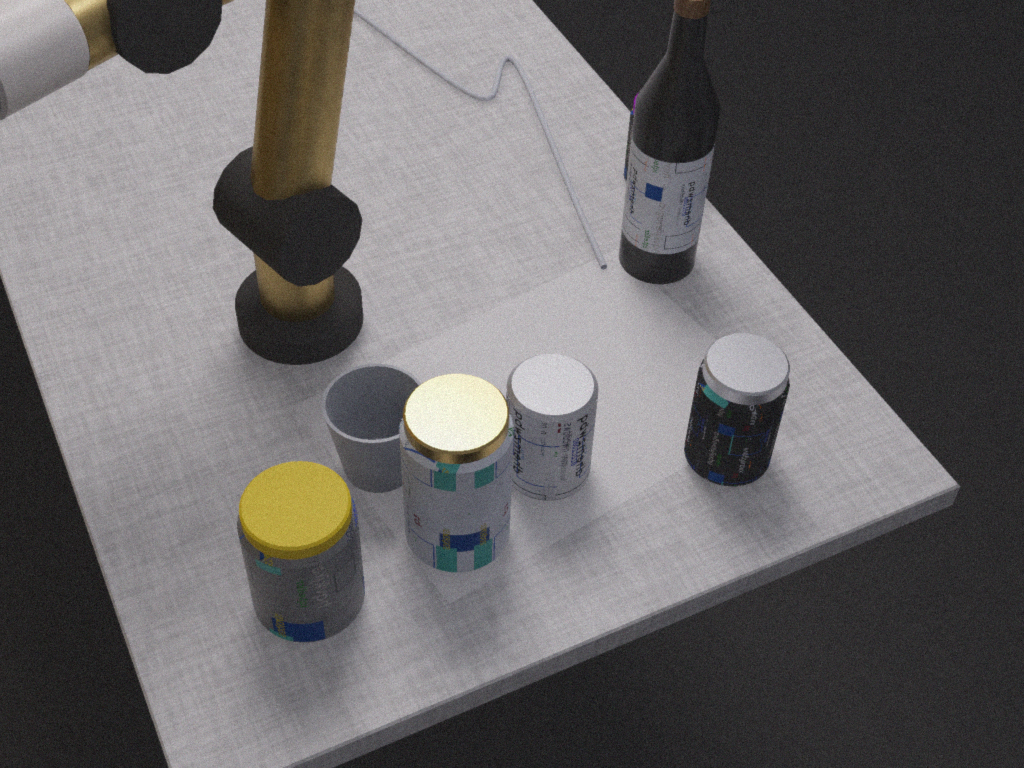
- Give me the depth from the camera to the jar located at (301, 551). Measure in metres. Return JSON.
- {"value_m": 0.96}
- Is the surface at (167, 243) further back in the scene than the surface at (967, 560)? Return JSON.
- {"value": false}
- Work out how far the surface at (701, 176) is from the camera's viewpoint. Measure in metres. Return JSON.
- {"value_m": 1.24}
